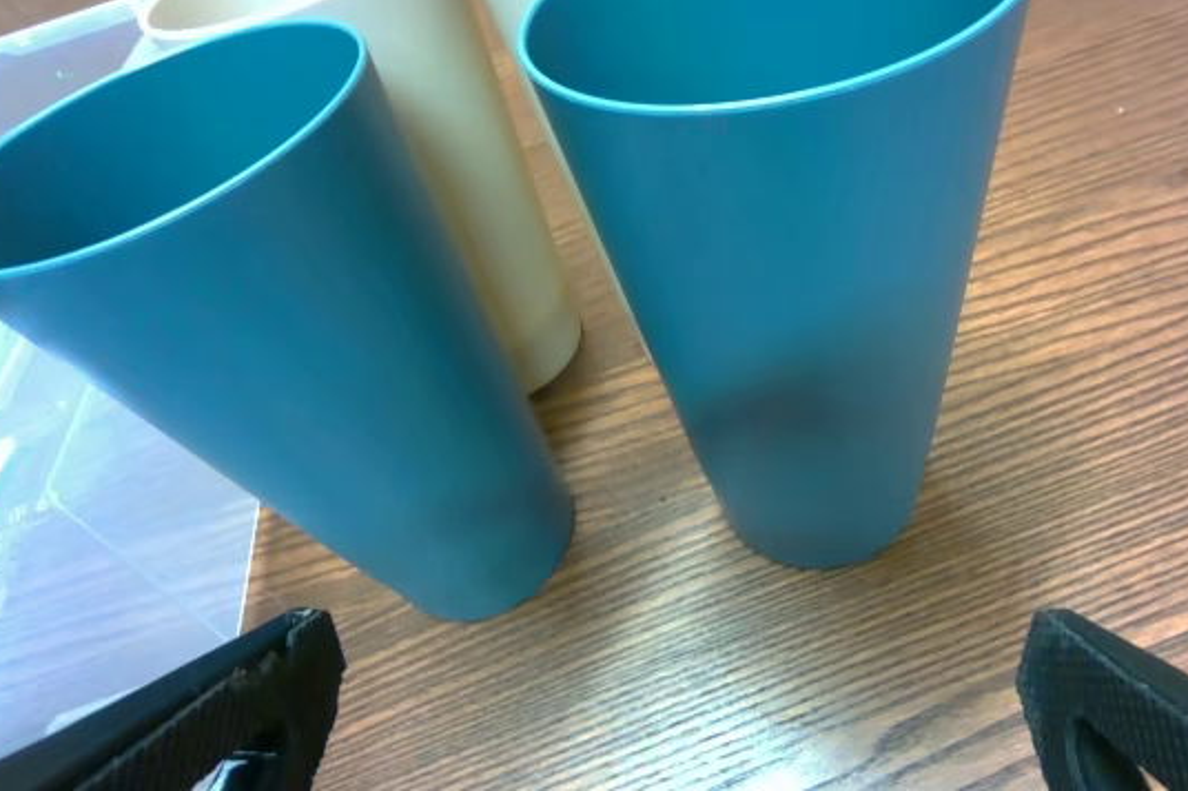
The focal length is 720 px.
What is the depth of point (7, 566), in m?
0.303
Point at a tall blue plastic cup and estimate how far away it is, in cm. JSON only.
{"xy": [211, 251], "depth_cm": 12.1}
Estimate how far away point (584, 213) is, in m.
0.387
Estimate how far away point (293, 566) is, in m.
0.273
